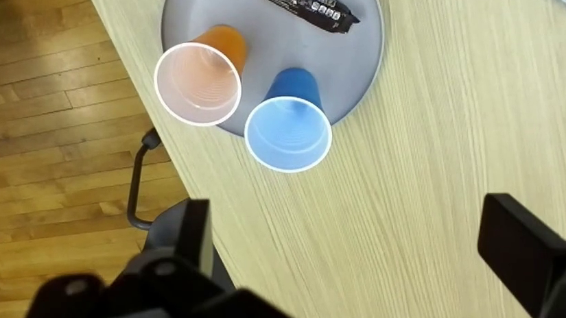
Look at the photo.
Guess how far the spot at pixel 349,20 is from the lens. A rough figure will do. ~58 cm.
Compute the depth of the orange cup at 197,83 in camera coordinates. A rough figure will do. ~58 cm.
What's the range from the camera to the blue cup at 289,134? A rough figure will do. ~62 cm.
